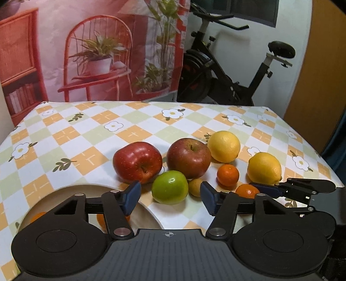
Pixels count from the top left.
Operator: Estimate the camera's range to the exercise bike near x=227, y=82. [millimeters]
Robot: 1011 mm
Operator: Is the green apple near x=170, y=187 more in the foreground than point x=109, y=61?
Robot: yes
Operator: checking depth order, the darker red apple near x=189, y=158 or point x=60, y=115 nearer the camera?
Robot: the darker red apple near x=189, y=158
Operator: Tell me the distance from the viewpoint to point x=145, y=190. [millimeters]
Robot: 230 mm
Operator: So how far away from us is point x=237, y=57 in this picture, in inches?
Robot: 47 in
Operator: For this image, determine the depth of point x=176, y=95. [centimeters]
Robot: 140 cm
